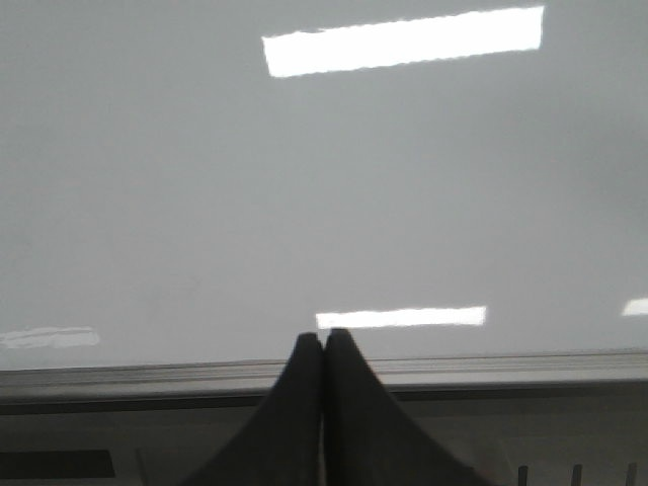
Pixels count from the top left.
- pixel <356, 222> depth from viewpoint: 32.8 centimetres
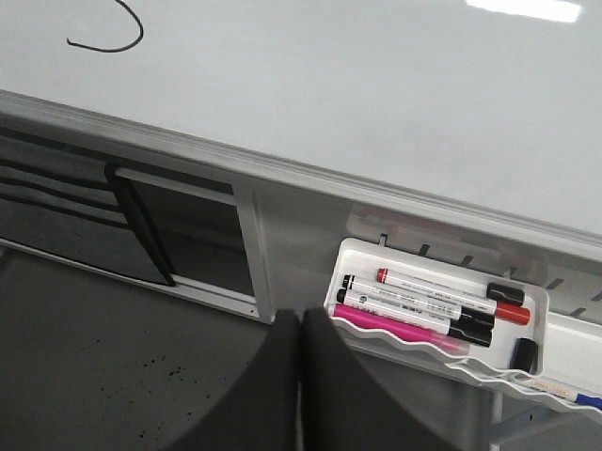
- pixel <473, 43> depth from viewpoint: 27.4 centimetres
